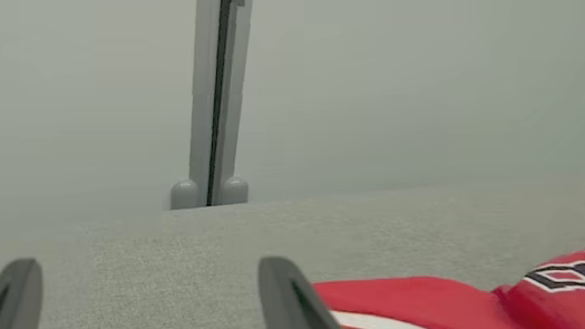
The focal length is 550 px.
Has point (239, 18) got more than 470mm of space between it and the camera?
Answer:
Yes.
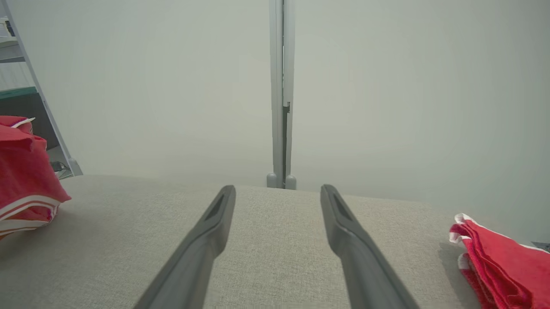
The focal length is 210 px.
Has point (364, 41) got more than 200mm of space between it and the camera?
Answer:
Yes.
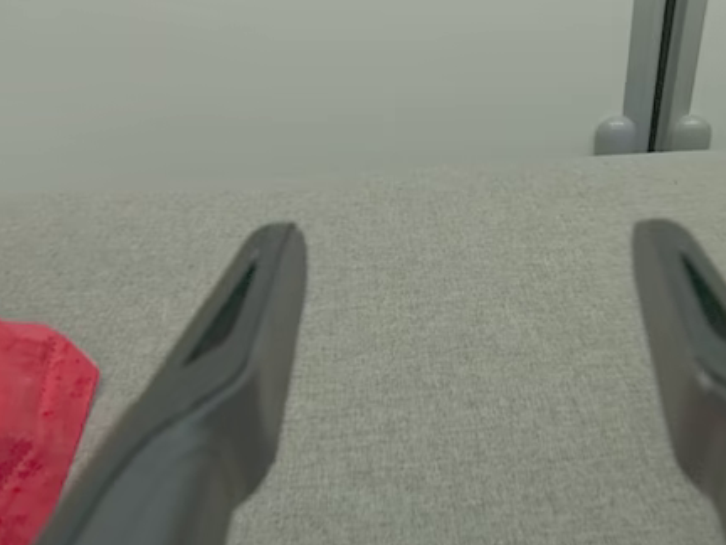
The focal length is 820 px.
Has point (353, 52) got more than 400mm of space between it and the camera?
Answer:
Yes.
